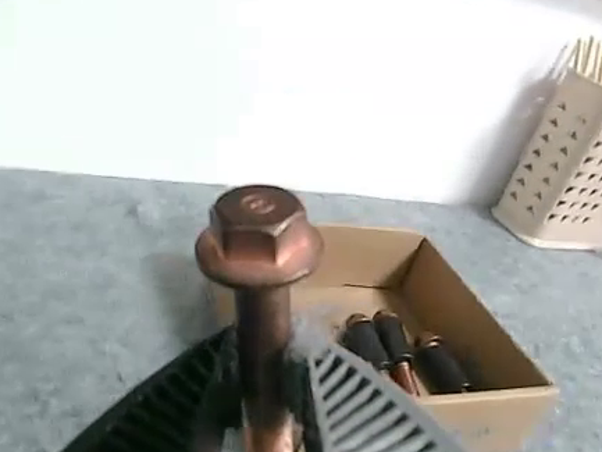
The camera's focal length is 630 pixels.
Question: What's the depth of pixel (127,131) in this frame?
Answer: The camera is separated from pixel (127,131) by 466 mm.

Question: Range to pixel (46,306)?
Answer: In camera coordinates, pixel (46,306) has a depth of 338 mm.

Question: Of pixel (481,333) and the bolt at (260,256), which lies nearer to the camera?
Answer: Weighing pixel (481,333) against the bolt at (260,256) for camera distance, the nearer is the bolt at (260,256).

